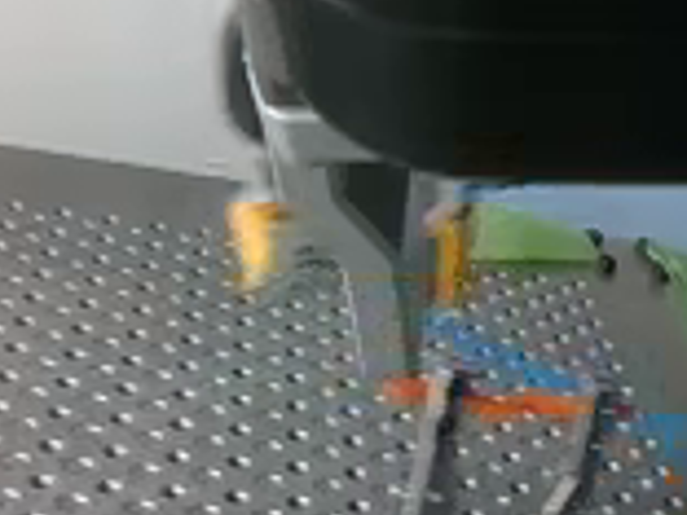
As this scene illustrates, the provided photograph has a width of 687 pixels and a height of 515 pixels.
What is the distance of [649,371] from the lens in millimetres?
579

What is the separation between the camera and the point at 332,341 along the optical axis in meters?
0.557

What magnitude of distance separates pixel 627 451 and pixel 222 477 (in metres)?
0.161

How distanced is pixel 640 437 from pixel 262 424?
15.2 centimetres

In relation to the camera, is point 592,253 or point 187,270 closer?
point 187,270

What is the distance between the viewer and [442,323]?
58.7 centimetres

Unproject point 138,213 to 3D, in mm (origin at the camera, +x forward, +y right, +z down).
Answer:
(637, -92, -20)

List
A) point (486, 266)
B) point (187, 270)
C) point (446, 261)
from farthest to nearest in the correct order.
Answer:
point (486, 266), point (187, 270), point (446, 261)

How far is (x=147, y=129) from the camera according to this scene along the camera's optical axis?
1125 millimetres

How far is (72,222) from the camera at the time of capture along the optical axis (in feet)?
2.019

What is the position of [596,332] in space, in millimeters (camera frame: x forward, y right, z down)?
(606, 116, 34)

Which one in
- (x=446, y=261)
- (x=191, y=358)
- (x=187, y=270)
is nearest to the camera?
(x=446, y=261)

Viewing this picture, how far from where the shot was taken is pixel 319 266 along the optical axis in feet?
1.255

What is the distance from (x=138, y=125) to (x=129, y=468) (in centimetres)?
69.4

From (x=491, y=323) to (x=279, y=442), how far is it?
14.6 cm

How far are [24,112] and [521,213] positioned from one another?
54.9 centimetres

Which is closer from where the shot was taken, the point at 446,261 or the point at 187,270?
the point at 446,261

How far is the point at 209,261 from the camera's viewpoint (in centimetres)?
60.6

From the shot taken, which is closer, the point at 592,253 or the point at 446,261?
the point at 446,261

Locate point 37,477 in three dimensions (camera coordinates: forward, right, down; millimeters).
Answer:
(448, -96, 70)

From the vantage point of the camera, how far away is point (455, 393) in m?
0.212

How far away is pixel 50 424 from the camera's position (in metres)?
0.475

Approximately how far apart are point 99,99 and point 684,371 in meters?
0.655
